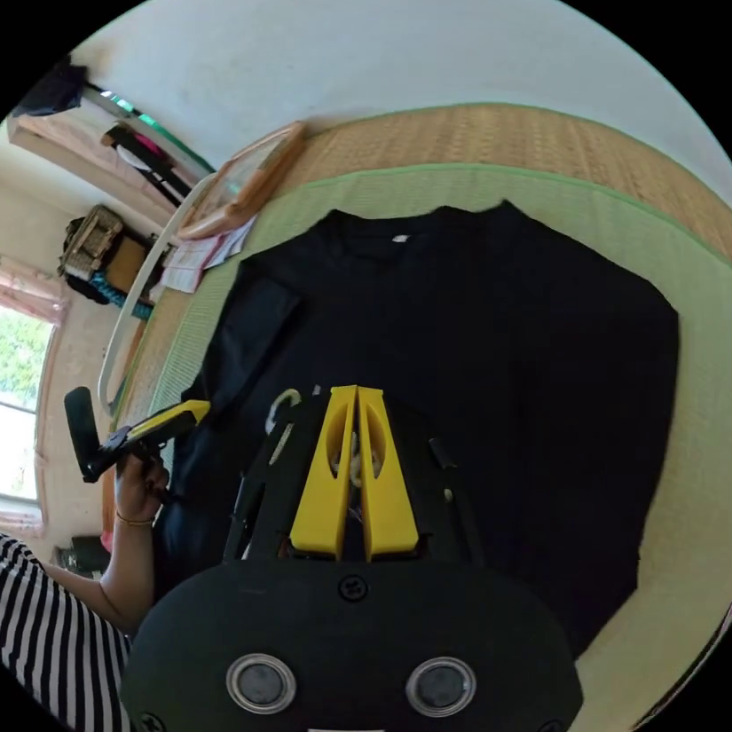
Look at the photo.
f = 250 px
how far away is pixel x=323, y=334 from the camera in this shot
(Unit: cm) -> Approx. 37.2 centimeters
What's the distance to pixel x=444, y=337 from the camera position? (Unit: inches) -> Approx. 11.6 inches
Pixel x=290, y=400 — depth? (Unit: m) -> Approx. 0.350 meters
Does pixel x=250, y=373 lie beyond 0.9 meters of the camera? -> No
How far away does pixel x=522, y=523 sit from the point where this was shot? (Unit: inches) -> Approx. 7.7 inches
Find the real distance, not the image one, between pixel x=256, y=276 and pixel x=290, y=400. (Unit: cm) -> Approx. 30.9 centimeters
